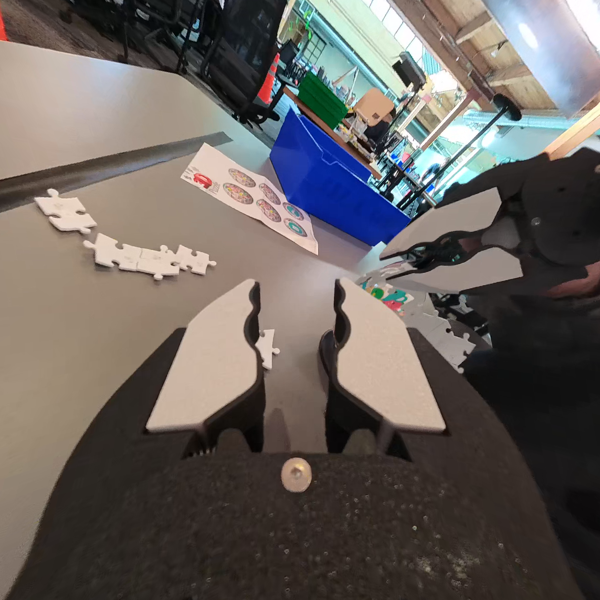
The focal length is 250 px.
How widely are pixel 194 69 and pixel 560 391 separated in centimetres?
431.4

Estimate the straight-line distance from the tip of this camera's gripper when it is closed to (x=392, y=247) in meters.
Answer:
0.11

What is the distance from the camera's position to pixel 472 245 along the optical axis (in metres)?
0.22

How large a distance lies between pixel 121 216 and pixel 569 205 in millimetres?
328

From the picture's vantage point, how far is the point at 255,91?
1771 mm

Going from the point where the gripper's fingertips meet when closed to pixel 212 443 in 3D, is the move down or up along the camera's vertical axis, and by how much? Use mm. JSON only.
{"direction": "down", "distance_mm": 47}

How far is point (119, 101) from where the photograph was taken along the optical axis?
0.32m

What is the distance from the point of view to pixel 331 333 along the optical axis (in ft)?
0.93

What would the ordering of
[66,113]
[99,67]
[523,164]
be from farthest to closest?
1. [99,67]
2. [66,113]
3. [523,164]

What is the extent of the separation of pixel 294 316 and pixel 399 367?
7.66 inches

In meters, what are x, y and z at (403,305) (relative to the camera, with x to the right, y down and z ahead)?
(0.077, 0.004, 0.187)

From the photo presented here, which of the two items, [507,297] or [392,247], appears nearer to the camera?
[392,247]

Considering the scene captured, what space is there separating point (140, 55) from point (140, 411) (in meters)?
3.51

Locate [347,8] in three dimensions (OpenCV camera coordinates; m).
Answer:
(0.941, -5.756, 4.972)

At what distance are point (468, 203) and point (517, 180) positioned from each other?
31mm

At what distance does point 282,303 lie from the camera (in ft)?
0.88

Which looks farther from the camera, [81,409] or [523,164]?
[523,164]

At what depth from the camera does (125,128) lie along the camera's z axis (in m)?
0.29

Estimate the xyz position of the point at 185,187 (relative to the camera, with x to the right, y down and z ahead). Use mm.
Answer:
(-133, -132, 294)

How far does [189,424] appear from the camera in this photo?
2.43 inches

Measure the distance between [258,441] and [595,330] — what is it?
329 mm

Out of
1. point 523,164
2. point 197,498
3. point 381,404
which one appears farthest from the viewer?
point 523,164

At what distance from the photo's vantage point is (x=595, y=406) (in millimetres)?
264

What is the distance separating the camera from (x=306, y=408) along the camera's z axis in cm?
20.3

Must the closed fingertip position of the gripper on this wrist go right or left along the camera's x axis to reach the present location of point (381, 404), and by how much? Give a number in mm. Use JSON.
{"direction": "right", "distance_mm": 23}

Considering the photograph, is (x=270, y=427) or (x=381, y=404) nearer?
(x=381, y=404)

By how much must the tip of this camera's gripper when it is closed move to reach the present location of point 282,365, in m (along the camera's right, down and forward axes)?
(-0.014, 0.066, 0.073)
